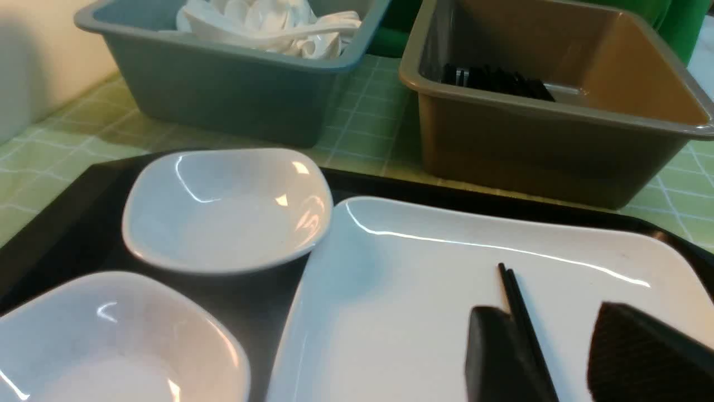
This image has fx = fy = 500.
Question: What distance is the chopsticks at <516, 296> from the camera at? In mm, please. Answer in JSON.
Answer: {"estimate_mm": 315}

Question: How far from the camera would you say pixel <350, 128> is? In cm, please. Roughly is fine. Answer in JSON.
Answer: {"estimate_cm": 49}

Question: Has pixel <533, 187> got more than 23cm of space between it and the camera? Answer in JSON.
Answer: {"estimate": true}

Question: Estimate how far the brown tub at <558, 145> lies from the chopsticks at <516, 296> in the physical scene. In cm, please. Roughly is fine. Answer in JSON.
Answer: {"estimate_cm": 13}

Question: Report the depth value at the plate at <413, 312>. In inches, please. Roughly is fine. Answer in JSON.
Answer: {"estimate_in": 12}

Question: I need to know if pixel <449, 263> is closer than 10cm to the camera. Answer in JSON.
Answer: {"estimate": false}

